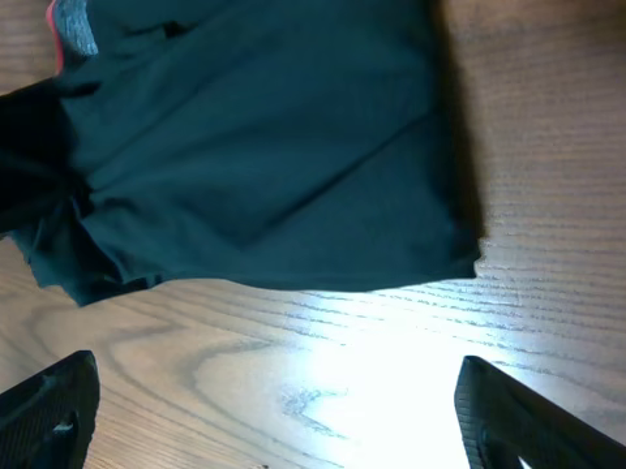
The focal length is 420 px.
What's the range from the camera to point (28, 424)?
~66 millimeters.
What's the range from the camera to point (574, 279)?
~211 millimeters.
What's the range from the camera to point (112, 183)?
~303 millimeters.
